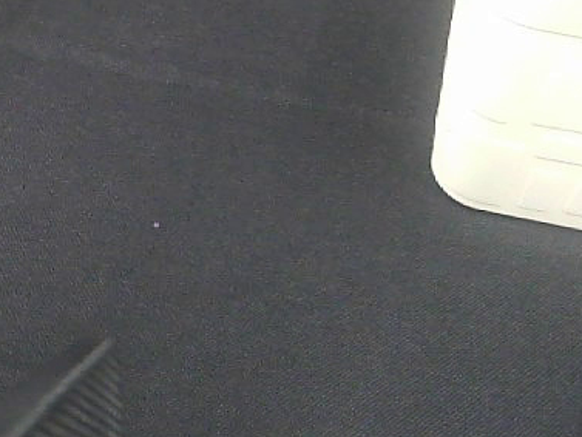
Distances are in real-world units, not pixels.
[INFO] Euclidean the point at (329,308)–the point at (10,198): 0.19 m
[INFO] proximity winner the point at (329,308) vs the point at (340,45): the point at (329,308)
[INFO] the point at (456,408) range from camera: 0.37 m
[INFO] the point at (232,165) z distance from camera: 0.46 m
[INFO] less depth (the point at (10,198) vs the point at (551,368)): the point at (551,368)
